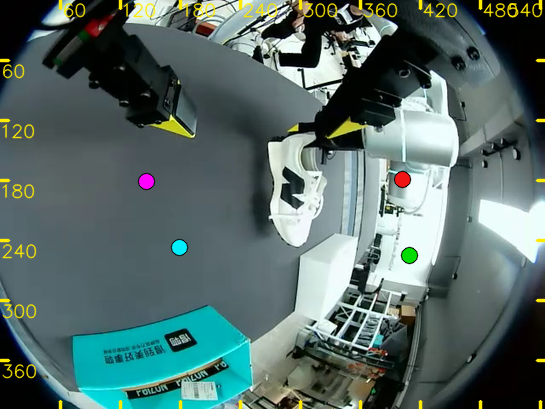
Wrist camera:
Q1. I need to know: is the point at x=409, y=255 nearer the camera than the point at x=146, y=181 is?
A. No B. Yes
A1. A

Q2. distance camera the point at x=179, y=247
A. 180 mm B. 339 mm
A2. B

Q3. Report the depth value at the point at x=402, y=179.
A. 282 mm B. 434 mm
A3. A

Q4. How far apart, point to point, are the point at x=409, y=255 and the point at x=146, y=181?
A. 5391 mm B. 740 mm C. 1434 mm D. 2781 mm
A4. A

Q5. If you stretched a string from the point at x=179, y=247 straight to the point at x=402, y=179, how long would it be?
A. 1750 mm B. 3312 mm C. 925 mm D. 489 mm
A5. D

